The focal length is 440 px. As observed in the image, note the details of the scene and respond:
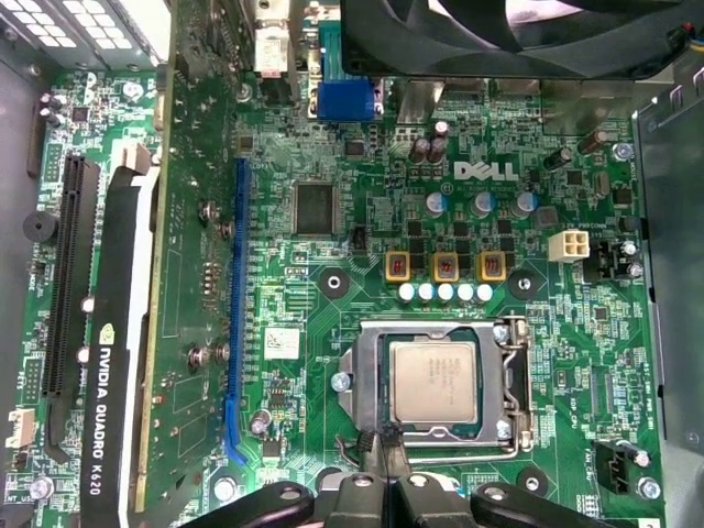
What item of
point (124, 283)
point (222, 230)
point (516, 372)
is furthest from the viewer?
point (516, 372)

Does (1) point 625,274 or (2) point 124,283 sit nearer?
(2) point 124,283

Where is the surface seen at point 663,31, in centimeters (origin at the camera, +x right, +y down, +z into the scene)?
(8.2, -6.2, 11.3)

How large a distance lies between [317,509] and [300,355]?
74mm

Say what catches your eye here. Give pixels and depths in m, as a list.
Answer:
- motherboard (364, 298): 0.171 m
- cpu (432, 380): 0.162 m

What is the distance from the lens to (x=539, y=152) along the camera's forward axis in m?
0.181

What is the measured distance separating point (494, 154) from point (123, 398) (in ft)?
0.519

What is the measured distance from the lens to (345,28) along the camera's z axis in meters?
0.109

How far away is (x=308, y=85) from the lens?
18.0cm

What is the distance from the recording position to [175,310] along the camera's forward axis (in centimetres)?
10.7

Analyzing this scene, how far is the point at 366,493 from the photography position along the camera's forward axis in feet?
0.326

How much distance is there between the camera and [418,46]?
121 mm

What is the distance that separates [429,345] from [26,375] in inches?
6.01

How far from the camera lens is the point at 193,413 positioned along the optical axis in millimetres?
120

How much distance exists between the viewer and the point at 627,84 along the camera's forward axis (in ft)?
0.493

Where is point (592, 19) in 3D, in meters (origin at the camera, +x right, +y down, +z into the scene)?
(0.066, -0.068, 0.118)

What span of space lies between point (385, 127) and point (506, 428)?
129 millimetres

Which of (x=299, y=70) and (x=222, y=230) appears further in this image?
(x=299, y=70)
